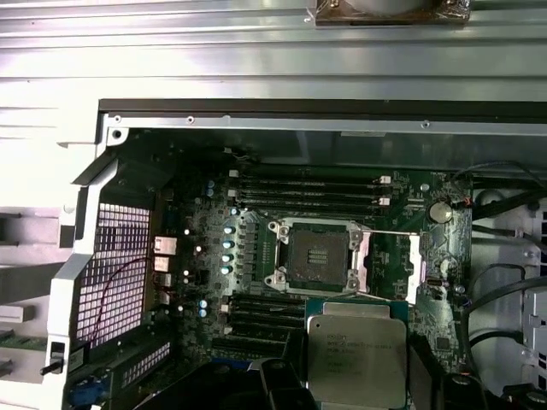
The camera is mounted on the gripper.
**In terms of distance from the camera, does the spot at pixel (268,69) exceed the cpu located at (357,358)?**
Yes.

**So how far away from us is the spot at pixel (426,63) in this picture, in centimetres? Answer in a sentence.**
The spot at pixel (426,63) appears at a camera distance of 32.8 centimetres.

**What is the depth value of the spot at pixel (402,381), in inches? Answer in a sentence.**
The distance from the camera to the spot at pixel (402,381) is 5.5 inches.

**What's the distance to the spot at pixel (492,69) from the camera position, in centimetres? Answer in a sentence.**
In this image, the depth of the spot at pixel (492,69) is roughly 31.6 centimetres.

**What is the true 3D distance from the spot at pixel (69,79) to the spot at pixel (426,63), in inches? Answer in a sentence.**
The distance separating the spot at pixel (69,79) and the spot at pixel (426,63) is roughly 15.7 inches.

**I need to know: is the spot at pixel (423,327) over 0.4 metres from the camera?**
No.

